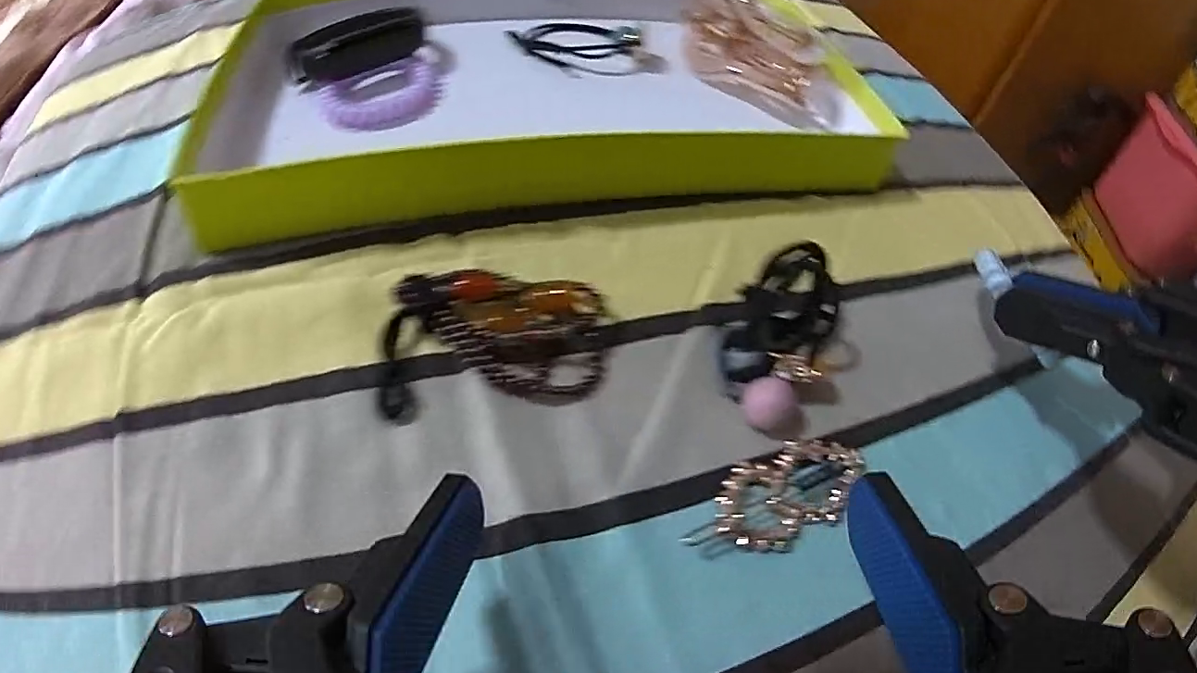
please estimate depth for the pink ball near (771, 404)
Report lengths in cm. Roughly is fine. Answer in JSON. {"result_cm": 16}
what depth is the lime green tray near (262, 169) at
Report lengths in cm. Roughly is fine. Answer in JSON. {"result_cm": 13}
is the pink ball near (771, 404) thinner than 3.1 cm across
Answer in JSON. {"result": true}
